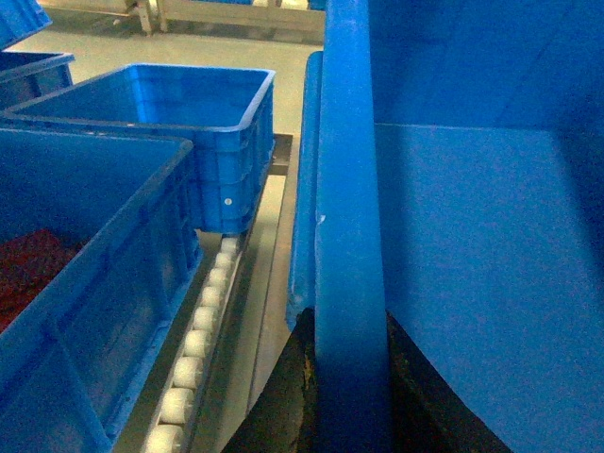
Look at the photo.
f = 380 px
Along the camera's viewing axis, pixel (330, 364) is 7.3 centimeters out.
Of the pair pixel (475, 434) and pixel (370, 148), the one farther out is pixel (370, 148).
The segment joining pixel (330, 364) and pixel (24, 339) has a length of 20.4 centimeters.
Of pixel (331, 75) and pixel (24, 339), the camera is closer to pixel (331, 75).
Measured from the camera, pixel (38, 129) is 45.3 centimeters away.
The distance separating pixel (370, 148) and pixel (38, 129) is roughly 50.1 centimeters.
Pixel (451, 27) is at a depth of 27.6 centimeters.
